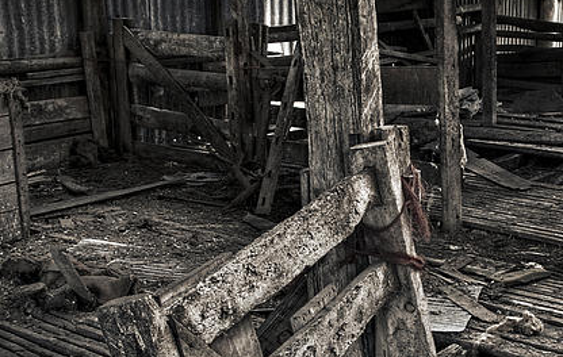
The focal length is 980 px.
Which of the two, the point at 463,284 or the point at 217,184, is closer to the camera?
the point at 463,284

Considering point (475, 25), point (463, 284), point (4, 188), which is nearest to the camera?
point (463, 284)

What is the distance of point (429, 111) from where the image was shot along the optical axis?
13.2 metres

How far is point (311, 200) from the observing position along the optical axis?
3.65 m

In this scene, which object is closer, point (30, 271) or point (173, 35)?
point (30, 271)

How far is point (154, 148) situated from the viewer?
40.8 ft

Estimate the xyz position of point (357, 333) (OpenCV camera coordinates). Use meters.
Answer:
(0.26, 0.53, 3.30)

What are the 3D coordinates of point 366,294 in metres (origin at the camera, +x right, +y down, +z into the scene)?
(0.29, 0.40, 3.36)

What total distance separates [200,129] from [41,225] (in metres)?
2.00

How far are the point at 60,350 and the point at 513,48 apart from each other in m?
11.7

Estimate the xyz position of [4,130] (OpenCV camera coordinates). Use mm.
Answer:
(-2371, -404, 8872)

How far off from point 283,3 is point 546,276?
763 cm

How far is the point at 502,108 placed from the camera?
14596 mm

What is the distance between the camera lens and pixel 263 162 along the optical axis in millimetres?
10311

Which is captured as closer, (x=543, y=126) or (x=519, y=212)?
(x=519, y=212)

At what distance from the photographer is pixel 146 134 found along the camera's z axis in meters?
13.2

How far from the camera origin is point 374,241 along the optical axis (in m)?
3.56

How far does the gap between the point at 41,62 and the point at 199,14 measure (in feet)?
7.84

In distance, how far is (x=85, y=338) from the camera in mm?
7034

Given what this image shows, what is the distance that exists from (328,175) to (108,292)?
171 inches

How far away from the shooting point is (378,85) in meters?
3.70

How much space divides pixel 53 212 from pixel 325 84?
715cm

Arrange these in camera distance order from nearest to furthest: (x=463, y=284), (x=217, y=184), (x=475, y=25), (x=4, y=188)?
(x=463, y=284)
(x=4, y=188)
(x=217, y=184)
(x=475, y=25)
